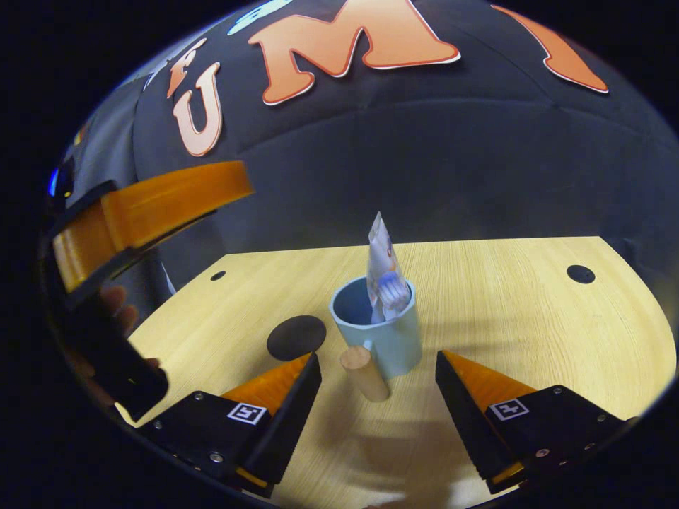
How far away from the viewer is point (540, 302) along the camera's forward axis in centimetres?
18.5

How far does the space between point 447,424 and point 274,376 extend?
14.1cm

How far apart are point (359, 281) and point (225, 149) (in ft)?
1.620

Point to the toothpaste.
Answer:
[379, 258]

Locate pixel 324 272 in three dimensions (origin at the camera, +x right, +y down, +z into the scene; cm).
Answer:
(-2.9, 3.8, 42.6)

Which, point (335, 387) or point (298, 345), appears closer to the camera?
point (335, 387)

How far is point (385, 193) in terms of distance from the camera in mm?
381

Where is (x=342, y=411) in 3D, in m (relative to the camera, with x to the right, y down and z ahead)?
(-0.004, 0.160, 0.159)

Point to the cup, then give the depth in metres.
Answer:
[379,332], 0.149 metres

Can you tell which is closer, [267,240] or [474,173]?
[474,173]

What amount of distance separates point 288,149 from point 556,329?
52.0 cm

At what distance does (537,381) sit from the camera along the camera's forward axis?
0.352 ft

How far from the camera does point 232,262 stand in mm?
647

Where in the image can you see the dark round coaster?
(296,337)

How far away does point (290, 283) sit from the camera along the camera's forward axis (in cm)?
42.5

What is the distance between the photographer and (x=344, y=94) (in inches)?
11.01

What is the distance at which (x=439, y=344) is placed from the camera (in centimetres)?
19.9

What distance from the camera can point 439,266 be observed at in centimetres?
33.3

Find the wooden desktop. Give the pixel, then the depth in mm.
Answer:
(526, 311), 185 mm

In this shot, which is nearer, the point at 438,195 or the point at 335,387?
the point at 335,387

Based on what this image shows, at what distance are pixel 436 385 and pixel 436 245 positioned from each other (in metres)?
0.296
